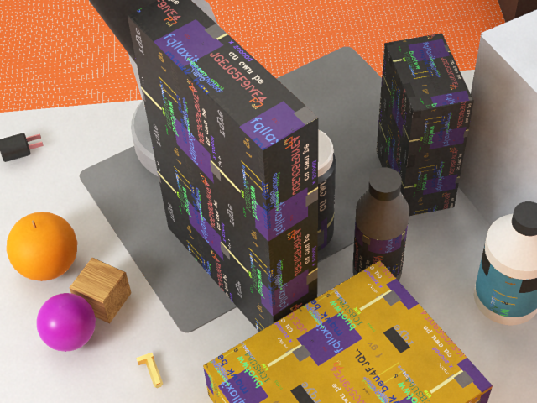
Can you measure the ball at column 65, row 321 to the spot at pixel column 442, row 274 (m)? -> 0.385 metres
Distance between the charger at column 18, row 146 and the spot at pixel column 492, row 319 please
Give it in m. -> 0.559 metres
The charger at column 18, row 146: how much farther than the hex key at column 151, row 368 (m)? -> 0.167 metres
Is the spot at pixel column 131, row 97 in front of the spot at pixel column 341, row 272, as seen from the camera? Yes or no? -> no
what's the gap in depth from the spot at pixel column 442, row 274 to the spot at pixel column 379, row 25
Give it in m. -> 1.577 metres
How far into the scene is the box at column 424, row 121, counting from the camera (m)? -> 0.965 metres
